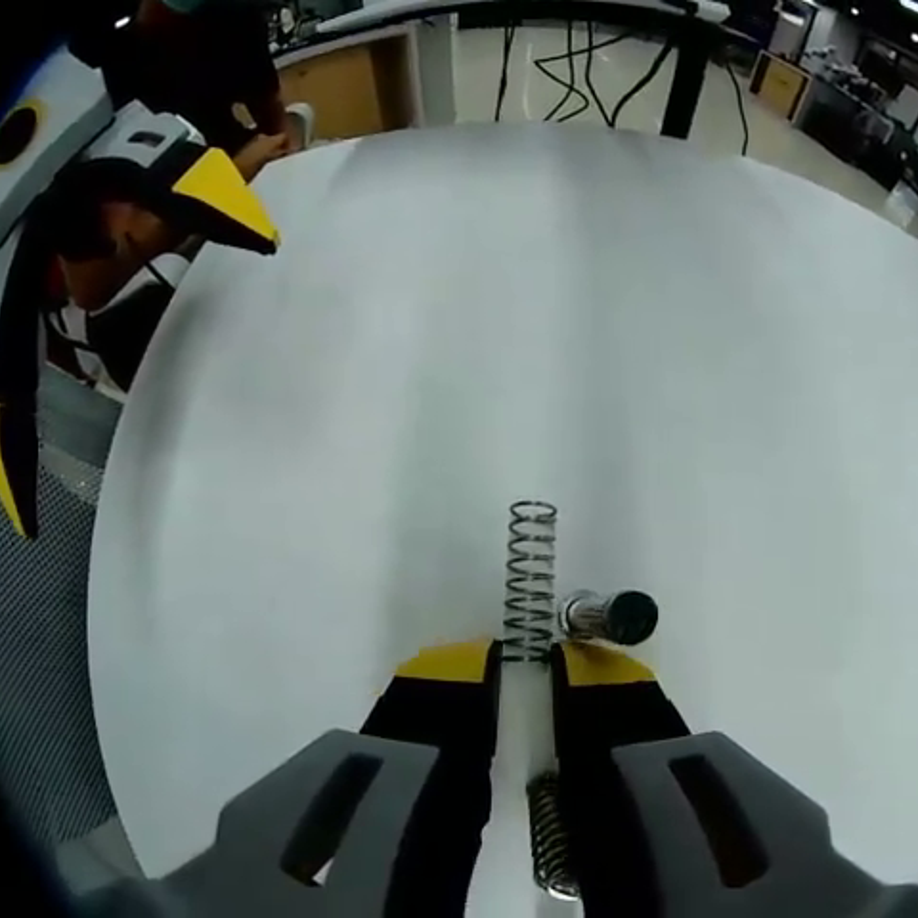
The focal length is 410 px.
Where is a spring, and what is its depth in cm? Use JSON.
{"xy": [530, 544], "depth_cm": 13.8}
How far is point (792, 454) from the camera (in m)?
0.153
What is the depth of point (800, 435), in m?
0.157
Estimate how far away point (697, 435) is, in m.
0.155
